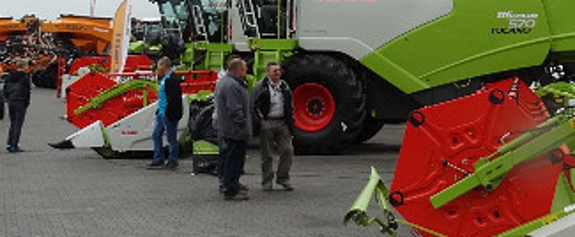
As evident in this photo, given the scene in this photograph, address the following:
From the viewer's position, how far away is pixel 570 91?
791cm

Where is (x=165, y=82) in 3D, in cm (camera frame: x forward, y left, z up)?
(1362, 160, 48)

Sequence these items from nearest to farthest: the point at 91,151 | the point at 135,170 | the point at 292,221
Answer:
the point at 292,221 → the point at 135,170 → the point at 91,151

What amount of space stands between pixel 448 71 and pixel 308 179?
3.57 metres

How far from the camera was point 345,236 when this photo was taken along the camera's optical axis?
8588 mm

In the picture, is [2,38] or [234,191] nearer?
[234,191]

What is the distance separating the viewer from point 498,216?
19.8 ft

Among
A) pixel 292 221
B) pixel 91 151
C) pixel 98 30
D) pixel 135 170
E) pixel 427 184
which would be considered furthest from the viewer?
pixel 98 30

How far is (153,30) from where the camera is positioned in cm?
3415

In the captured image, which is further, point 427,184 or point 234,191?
point 234,191

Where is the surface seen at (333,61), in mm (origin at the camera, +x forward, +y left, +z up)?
(15432, -708, 885)

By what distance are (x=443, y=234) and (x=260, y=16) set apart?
10.6 m

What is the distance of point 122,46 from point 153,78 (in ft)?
18.2

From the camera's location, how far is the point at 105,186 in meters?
12.3

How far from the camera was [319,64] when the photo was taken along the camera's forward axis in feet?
50.6

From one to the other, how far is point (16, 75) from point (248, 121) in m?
7.16

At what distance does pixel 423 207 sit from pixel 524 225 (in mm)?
758

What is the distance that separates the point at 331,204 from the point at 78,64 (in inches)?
906

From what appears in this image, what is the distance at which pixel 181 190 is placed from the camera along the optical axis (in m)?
11.9

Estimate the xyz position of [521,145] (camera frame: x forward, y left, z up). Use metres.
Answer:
(5.98, -1.42, -0.17)

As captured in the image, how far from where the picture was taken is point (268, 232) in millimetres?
8900

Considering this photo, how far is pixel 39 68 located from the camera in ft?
139
